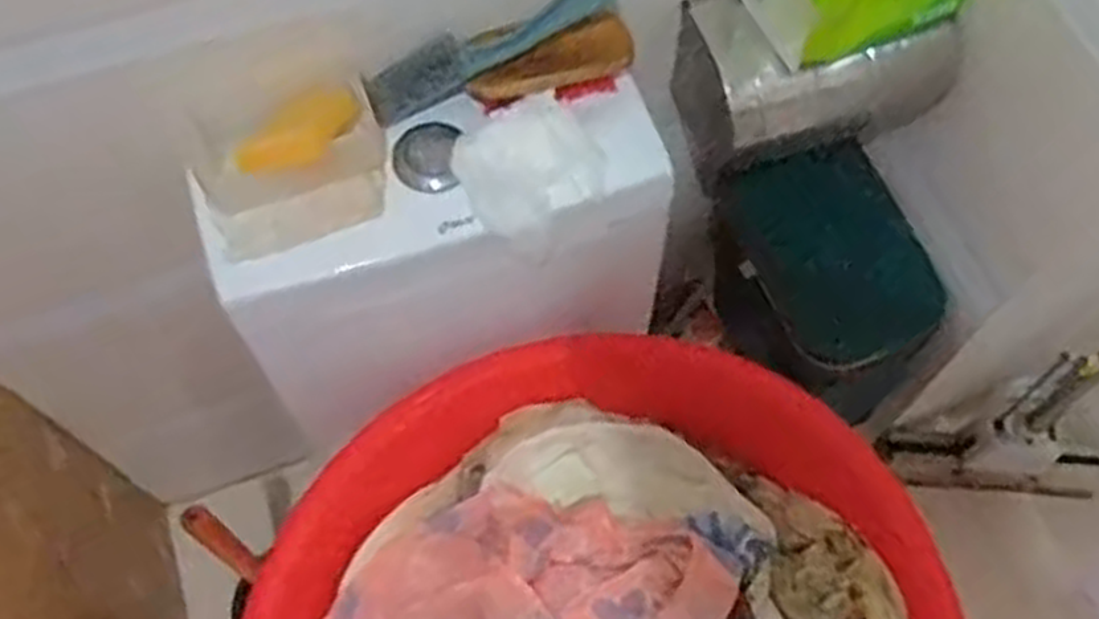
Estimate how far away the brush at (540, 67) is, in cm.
77.5
